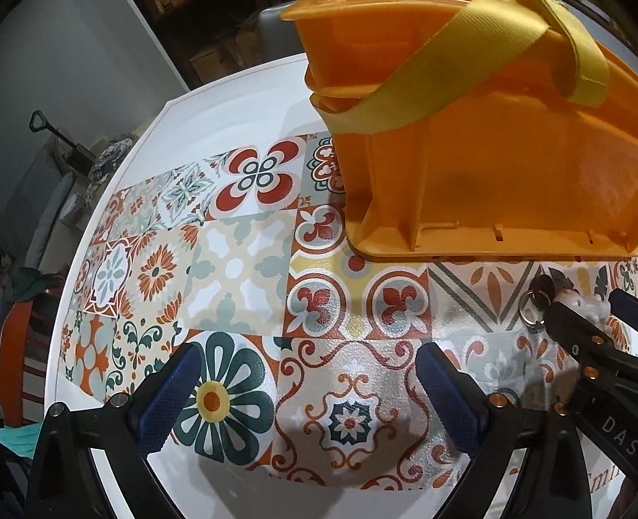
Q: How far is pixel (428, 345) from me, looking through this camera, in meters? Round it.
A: Approx. 0.10 meters
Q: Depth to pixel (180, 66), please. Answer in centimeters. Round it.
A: Approx. 70 centimeters
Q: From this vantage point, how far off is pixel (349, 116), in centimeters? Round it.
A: Approx. 8 centimeters
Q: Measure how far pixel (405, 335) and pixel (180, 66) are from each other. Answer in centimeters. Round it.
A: Approx. 113 centimeters
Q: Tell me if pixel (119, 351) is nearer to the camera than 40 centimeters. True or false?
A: True
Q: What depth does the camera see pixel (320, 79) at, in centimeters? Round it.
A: Approx. 7 centimeters
